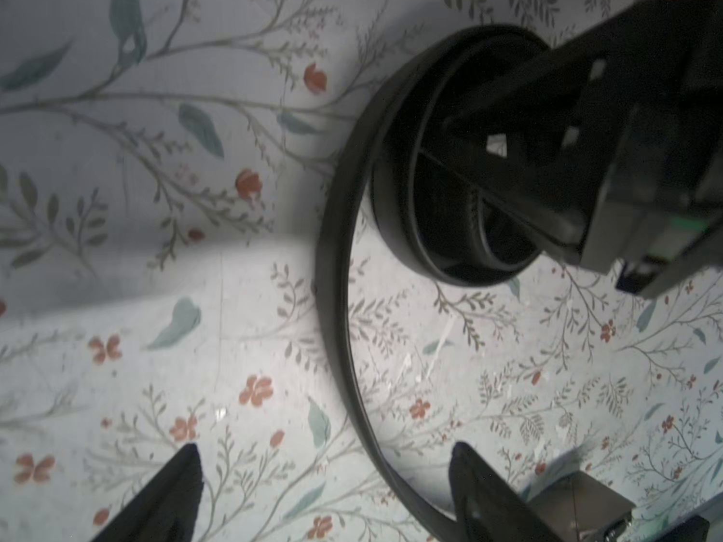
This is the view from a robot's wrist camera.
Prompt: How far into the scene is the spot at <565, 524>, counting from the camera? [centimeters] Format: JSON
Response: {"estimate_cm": 26.0}

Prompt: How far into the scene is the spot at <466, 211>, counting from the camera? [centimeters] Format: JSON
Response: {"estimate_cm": 14.6}

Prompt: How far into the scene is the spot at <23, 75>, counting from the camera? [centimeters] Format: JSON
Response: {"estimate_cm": 9.8}

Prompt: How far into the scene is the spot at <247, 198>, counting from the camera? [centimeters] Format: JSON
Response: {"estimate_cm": 13.9}

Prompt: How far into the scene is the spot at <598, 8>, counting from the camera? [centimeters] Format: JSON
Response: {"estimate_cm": 21.5}

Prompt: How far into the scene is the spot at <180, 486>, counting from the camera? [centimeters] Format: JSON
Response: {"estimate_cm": 7.5}

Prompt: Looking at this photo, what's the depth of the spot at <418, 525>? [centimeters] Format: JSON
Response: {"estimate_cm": 22.7}

